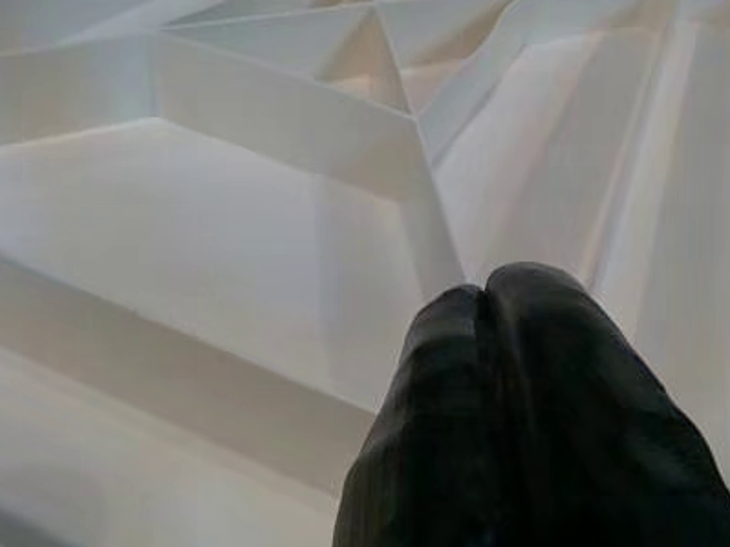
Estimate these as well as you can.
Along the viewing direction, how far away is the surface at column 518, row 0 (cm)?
Around 29.0cm.
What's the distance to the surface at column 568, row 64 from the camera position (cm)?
Around 30.7cm.
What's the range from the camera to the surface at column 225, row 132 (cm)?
Around 23.1cm.
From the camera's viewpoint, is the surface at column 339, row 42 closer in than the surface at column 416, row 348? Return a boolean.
False
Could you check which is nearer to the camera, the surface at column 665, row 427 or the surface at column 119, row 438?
The surface at column 665, row 427.
